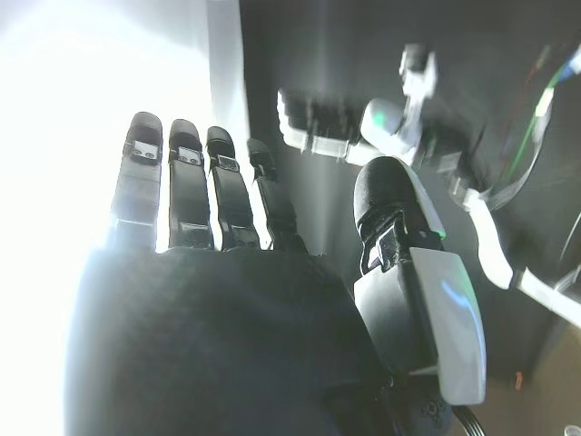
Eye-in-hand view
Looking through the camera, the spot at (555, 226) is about 67.0 centimetres away.
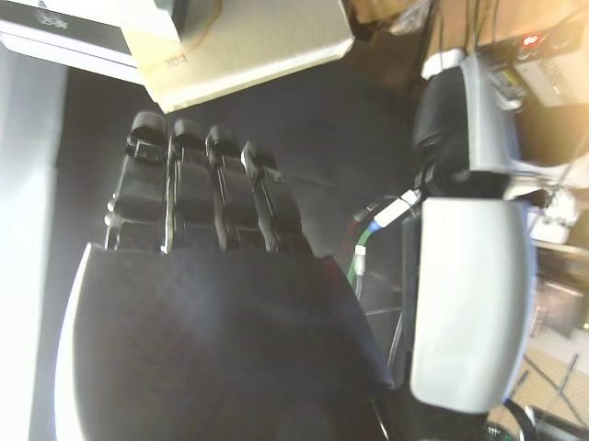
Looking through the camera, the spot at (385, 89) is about 76.4 centimetres away.
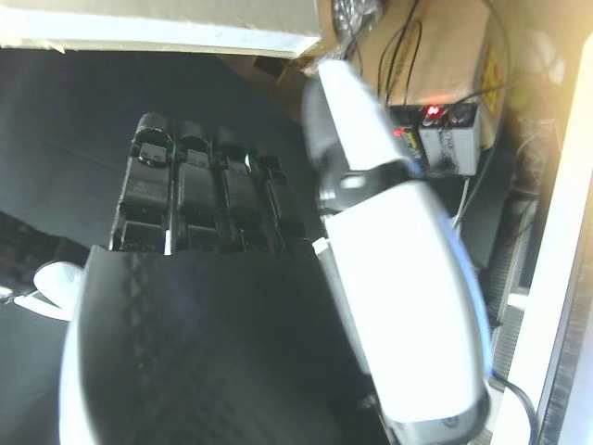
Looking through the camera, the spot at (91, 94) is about 46.8 centimetres away.
